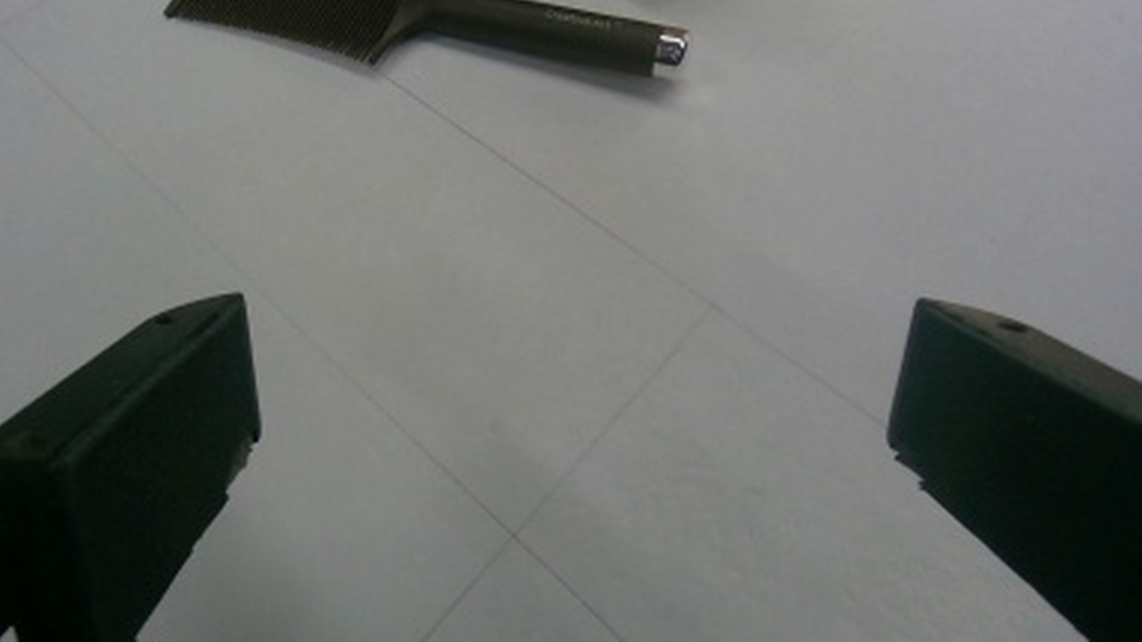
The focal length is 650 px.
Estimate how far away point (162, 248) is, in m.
0.22
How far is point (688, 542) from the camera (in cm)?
17.3
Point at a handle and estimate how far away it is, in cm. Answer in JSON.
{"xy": [548, 31], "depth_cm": 24.2}
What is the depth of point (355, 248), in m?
0.22
